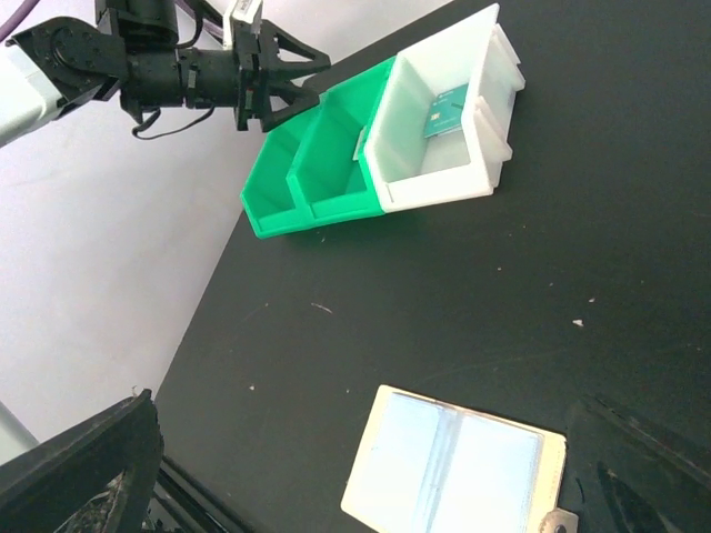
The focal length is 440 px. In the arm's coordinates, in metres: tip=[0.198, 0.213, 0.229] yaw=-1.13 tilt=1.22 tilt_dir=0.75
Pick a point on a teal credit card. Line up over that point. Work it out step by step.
Teal credit card: pixel (446, 110)
Where the gripper would land: (629, 525)
Gap right in the picture ~ -0.043 m
Gap up in the picture ~ 0.399 m
Picture right, in the arm's axes = (cos(yaw), sin(yaw)) = (cos(-1.13), sin(-1.13)) = (0.427, -0.904)
Picture up, in the arm's axes = (-sin(yaw), cos(yaw)) = (0.904, 0.427)
Move = gap right * picture right + gap up * picture up = -0.043 * (0.427, -0.904) + 0.399 * (0.904, 0.427) = (0.342, 0.209) m
Target = tip + move = (0.198, 0.213) + (0.342, 0.209) = (0.540, 0.422) m
Distance to move = sqrt(0.342**2 + 0.209**2) = 0.401 m
Lined up already (within 0.02 m)? 0.401 >= 0.02, so no
